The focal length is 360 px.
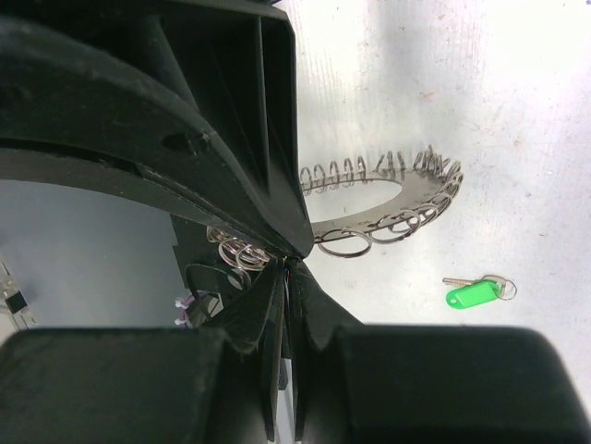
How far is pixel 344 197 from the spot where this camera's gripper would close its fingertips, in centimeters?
20.3

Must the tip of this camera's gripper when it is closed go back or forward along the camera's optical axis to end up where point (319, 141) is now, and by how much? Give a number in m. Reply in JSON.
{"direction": "forward", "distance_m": 0.177}

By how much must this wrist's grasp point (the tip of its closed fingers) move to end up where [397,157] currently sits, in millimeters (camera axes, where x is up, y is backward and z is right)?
(72, -160, 91)

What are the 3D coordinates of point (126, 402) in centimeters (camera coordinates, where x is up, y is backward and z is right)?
(-1.5, -2.9, -1.4)

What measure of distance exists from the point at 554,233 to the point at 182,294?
41.8 cm

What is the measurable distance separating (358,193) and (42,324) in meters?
0.655

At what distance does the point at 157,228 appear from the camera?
1.456ft

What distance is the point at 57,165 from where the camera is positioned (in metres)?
0.068

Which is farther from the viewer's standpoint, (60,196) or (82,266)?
(82,266)

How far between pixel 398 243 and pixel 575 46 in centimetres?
19.4

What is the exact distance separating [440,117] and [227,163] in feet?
0.829

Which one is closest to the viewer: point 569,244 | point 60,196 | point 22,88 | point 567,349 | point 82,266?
point 22,88

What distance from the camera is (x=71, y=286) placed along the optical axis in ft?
1.868

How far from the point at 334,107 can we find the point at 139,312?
0.417 m

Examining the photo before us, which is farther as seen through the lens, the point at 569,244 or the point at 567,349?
the point at 567,349

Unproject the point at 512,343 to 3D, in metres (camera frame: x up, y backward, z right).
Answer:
(-0.011, -0.033, 0.020)

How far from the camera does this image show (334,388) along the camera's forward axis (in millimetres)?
42

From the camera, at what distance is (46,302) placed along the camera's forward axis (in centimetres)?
62.0

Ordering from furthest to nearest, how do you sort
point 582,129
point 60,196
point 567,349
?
point 60,196 → point 567,349 → point 582,129

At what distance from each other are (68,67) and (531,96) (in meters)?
0.300

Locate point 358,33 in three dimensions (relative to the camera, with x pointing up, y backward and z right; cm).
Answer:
(14.3, -27.7, 5.0)

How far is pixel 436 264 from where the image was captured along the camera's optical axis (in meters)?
0.340

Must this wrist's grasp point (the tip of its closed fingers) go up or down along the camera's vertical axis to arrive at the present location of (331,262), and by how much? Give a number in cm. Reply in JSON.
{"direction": "down", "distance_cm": 2.4}

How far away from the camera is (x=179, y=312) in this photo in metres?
0.501

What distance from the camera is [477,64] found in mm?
260

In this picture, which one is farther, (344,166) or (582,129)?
(344,166)

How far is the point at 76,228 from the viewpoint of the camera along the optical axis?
0.500m
